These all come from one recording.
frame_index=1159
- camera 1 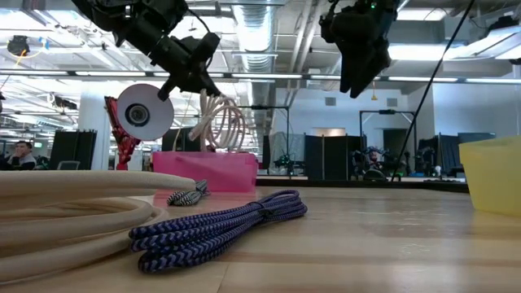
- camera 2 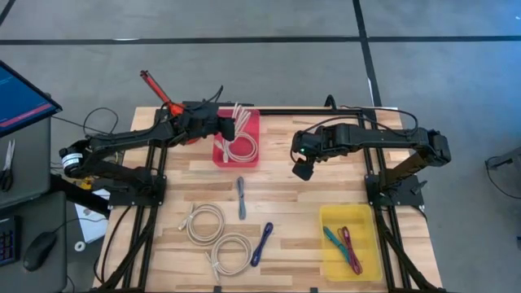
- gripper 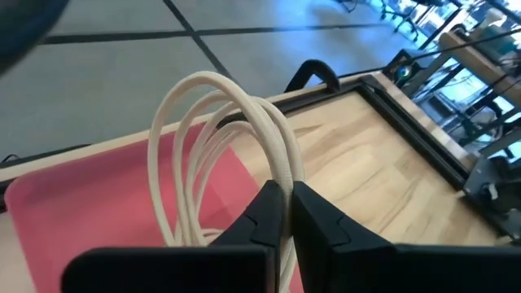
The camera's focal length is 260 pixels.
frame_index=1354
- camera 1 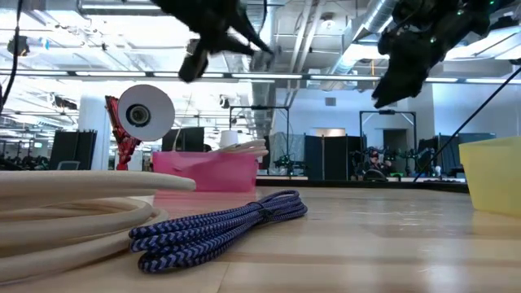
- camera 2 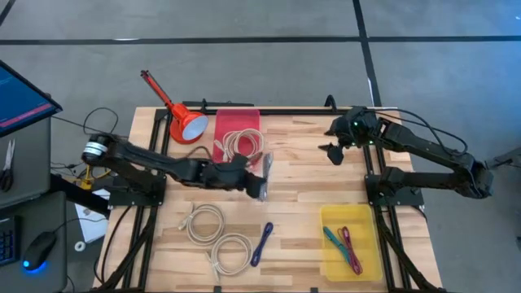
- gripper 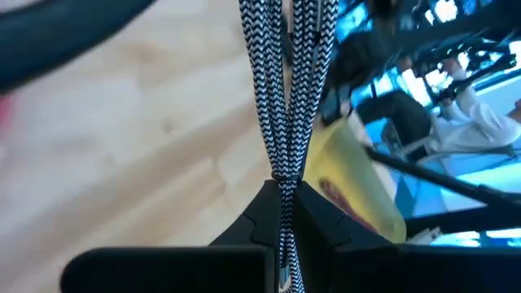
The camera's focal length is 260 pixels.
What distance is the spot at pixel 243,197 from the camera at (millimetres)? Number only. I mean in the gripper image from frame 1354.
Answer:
349
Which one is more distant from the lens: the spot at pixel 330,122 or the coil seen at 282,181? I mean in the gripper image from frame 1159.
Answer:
spot at pixel 330,122
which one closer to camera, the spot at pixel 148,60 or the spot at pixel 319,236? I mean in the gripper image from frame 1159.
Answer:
spot at pixel 319,236
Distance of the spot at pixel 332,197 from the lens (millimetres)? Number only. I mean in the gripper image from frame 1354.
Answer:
468
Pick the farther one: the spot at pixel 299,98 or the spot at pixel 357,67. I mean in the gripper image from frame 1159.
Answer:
spot at pixel 357,67
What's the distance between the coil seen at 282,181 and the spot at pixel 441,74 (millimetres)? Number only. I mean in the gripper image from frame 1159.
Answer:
2974
